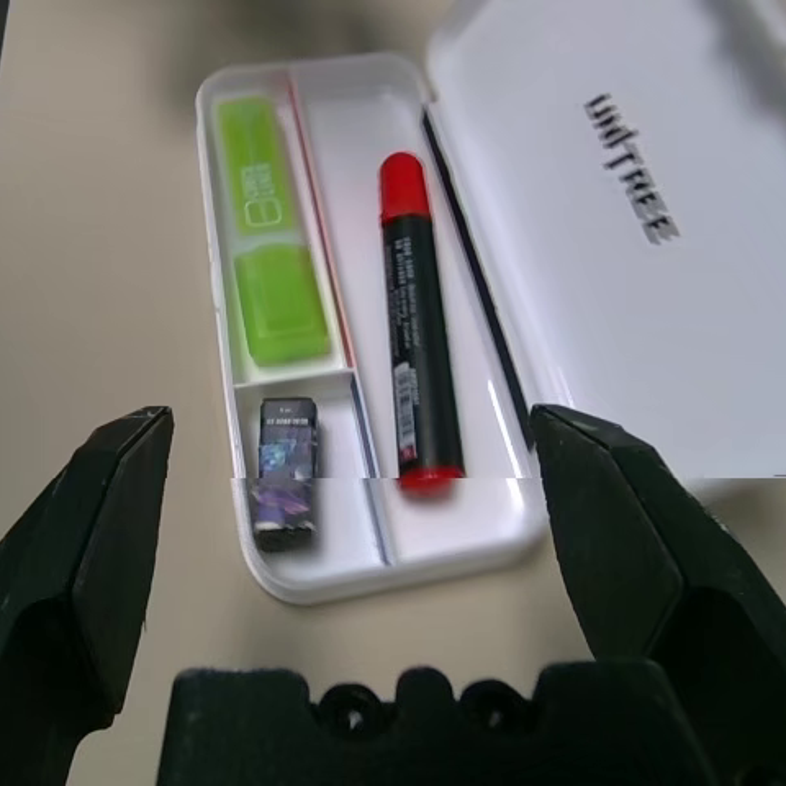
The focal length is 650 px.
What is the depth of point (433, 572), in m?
0.173
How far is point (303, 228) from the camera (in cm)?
22.0
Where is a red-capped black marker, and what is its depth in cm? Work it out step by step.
Location: (421, 377)
Edges: (391, 325), (445, 321)
Span in the image = √((445 − 391)² + (325 − 321)²) = 54 px
Real span ≈ 1.6 cm
Depth = focal length × real span / span in the image = 650 × 1.6 / 54 = 19.3 cm
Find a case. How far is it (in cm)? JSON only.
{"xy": [629, 156], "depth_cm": 17.8}
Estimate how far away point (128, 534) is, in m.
0.101
